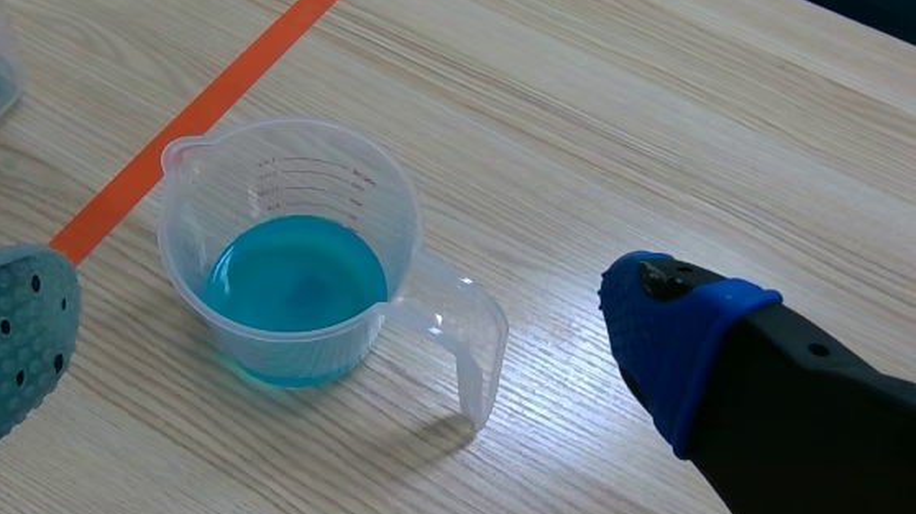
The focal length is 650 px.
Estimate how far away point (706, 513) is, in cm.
28.5
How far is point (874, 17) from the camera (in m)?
0.479
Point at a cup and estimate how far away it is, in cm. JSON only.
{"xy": [256, 173], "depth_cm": 25.9}
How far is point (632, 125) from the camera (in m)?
0.394
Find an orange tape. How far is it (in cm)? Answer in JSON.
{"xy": [82, 234], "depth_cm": 31.5}
